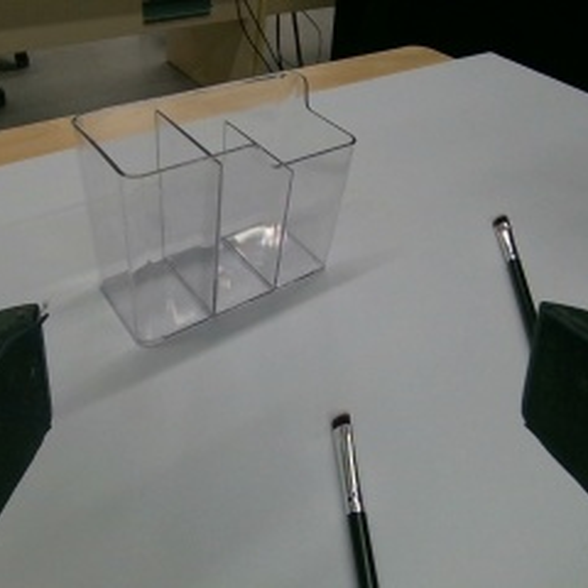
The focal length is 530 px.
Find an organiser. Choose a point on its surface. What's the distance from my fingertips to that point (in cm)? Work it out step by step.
Where the fingertips would meet: at (276, 329), depth ≈ 11.4 cm
Organiser: at (214, 165), depth ≈ 22.3 cm
Ahead = object depth - fingertip depth = 22.3 - 11.4 = 10.9 cm
Right of the fingertips ≈ -1.7 cm
Down from the fingertips ≈ -6.1 cm
Distance = √(ahead² + right² + down²) = √(10.9² + (-1.7)² + (-6.1)²) = 12.6 cm
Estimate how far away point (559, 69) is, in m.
1.17
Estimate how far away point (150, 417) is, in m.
0.24
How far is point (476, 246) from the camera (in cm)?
35.2
